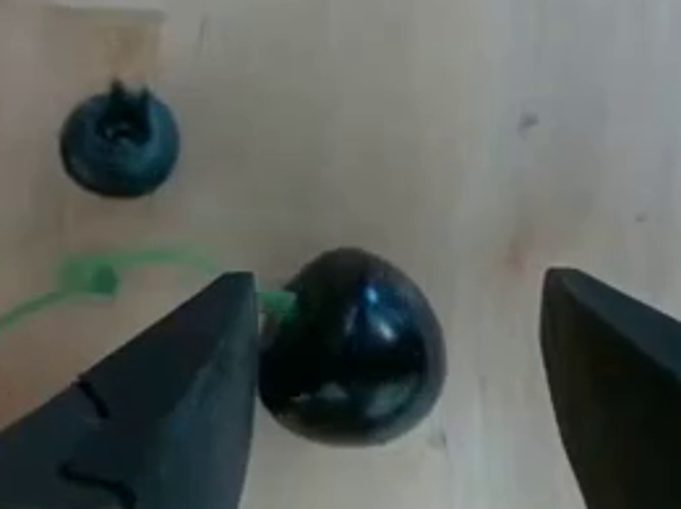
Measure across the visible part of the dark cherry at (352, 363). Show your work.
Actual span ~ 2.6 cm
Edges: (352, 249), (352, 445)
Span in pixels = 445 - 249 = 196 px
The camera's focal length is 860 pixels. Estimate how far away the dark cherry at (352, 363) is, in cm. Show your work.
Depth = focal length * actual span / span in pixels = 860 * 2.6 / 196 = 11.4 cm
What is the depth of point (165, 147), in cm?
11.2
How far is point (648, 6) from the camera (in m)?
0.127
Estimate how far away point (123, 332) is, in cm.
12.1
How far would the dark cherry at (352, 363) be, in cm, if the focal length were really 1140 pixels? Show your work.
Depth = focal length * actual span / span in pixels = 1140 * 2.6 / 196 = 15.1 cm
